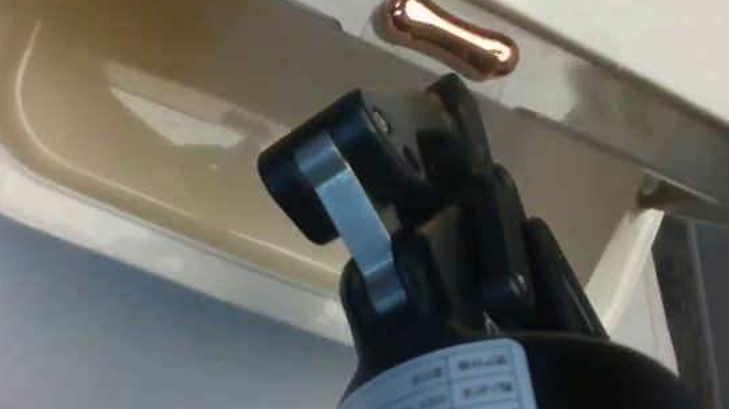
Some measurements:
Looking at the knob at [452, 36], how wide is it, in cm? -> 1.5 cm
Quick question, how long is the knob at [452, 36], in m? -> 0.048 m
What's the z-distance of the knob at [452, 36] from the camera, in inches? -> 10.0 in
